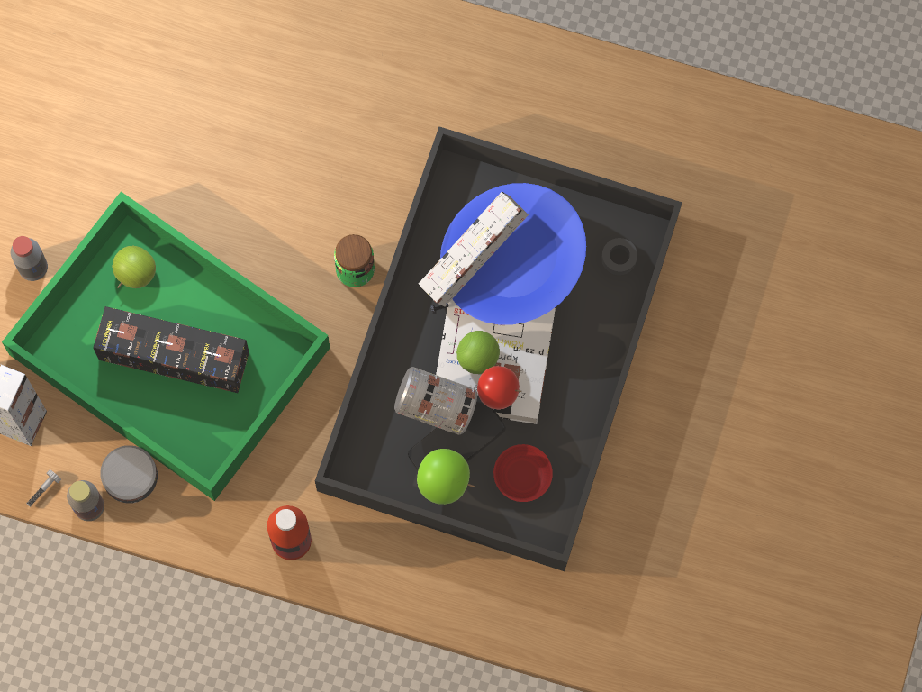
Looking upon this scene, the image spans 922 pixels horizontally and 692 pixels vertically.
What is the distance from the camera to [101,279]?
4001 mm

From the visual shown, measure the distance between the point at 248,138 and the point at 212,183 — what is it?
94mm

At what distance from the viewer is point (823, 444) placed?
3948mm

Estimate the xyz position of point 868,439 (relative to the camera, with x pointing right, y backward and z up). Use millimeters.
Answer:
(633, -3951, -145)

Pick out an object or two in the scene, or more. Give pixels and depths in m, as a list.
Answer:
- bottle (289, 532): 3.760 m
- bowl (522, 473): 3.922 m

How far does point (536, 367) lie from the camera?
12.914 ft

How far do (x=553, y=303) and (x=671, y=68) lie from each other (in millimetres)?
482

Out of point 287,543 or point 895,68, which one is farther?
point 895,68

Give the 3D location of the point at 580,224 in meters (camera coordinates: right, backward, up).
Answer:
(0.184, -3.927, 0.187)

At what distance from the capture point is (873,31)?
200.09 inches

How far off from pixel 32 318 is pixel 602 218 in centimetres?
90.7

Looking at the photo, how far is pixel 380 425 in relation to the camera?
155.26 inches

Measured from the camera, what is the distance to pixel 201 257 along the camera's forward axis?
394.9 cm

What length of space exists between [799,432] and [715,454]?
0.138 metres

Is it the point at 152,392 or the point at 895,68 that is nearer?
the point at 152,392

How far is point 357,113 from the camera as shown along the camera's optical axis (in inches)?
160.80

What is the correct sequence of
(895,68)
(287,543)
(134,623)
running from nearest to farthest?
(287,543) < (134,623) < (895,68)

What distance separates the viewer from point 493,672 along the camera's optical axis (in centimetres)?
472.9
